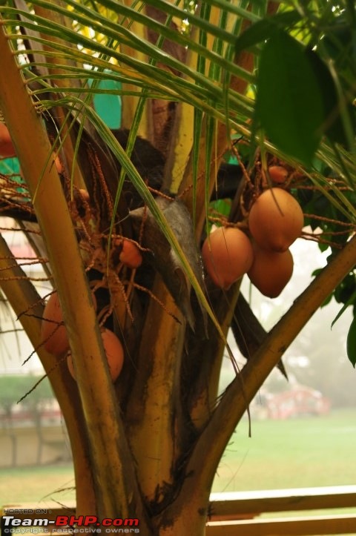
Looking at the picture, what's the actual width of the orange coconut at <276, 219>?
1. 0.08 metres 2. 0.04 metres 3. 0.02 metres 4. 0.17 metres
=> 4
Find the true width of the young coconut at <227, 256>.
1. 0.06 metres 2. 0.10 metres 3. 0.25 metres 4. 0.16 metres
=> 4
In the real world, how long is the coconut bunch at <256, 244>?
1. 0.72 metres 2. 0.18 metres 3. 0.09 metres 4. 0.36 metres
=> 4
